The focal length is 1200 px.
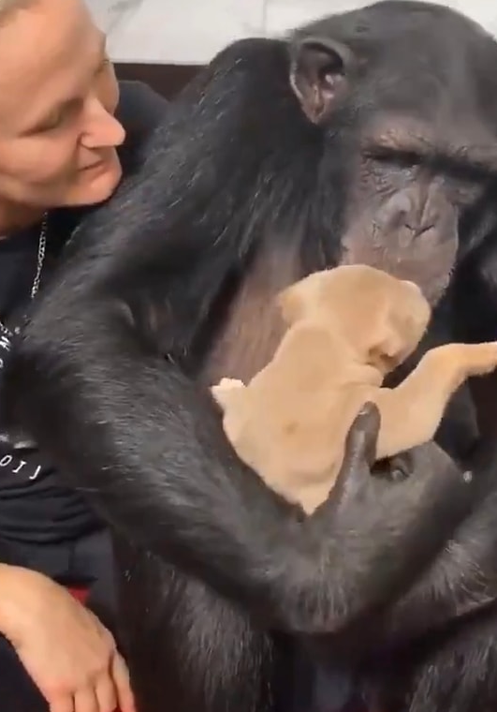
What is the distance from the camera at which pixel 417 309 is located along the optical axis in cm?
64

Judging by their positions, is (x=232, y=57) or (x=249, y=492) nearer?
(x=249, y=492)

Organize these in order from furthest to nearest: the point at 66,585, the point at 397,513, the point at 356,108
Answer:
the point at 66,585
the point at 356,108
the point at 397,513

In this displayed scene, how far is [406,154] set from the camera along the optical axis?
74 centimetres

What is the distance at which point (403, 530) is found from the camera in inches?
24.4

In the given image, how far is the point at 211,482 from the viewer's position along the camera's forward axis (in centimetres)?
67

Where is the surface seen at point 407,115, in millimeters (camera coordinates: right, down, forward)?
(97, -147, 734)

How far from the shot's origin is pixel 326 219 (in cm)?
77

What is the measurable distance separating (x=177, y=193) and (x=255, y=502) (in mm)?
229

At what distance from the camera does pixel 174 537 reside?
686 mm

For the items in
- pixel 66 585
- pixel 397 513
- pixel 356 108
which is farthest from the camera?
pixel 66 585

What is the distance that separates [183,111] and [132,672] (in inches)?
14.7

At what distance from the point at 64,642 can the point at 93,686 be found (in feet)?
0.13

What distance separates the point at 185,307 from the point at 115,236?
0.07 m

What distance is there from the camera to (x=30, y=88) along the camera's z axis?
0.72 metres

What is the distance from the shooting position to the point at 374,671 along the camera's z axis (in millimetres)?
749

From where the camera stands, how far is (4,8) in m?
0.71

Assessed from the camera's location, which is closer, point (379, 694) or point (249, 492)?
point (249, 492)

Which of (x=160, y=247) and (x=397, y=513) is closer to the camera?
(x=397, y=513)

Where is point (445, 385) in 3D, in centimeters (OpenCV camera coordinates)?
(10, 1, 59)

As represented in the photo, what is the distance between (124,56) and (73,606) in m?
0.84

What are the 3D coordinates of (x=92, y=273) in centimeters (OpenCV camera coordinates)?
(-10, -5, 77)

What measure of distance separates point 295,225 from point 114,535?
9.1 inches
